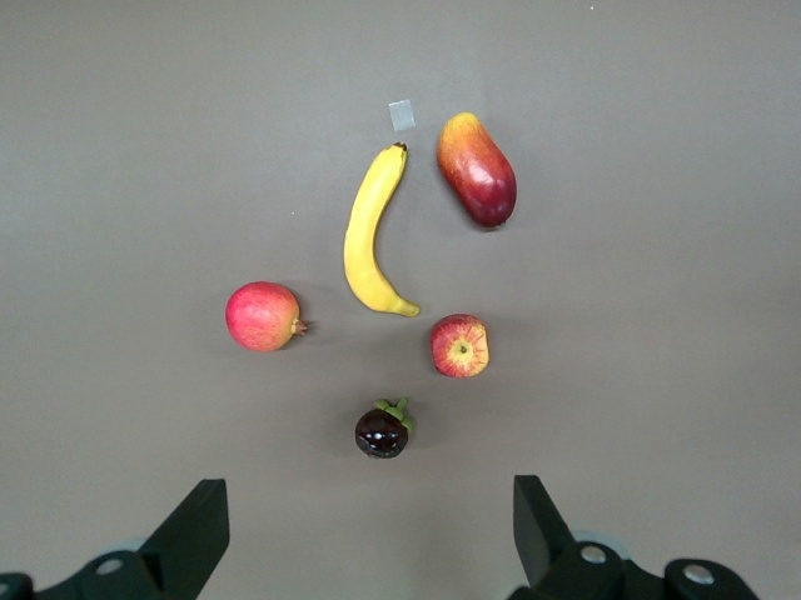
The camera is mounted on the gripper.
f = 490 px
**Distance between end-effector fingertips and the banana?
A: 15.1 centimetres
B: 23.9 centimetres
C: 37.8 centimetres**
C

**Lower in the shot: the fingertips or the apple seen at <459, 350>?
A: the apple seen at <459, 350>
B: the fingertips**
B

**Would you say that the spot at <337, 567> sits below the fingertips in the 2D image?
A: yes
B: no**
A

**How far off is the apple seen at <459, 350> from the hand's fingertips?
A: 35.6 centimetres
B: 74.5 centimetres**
A

